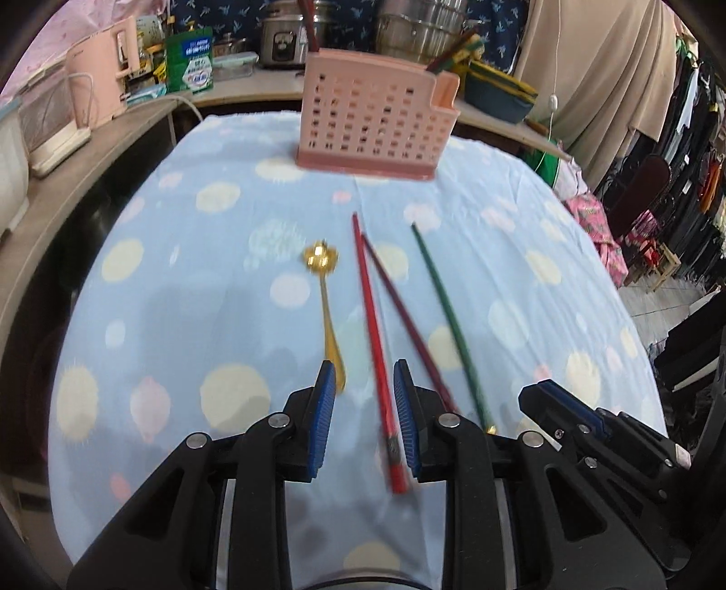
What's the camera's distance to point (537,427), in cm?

approx. 17.1 centimeters

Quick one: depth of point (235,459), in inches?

approx. 2.6 inches

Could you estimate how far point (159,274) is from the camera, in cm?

approx. 18.9 centimeters

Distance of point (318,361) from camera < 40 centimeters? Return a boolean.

true

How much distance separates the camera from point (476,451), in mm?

approx. 62 millimeters

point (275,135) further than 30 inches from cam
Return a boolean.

false

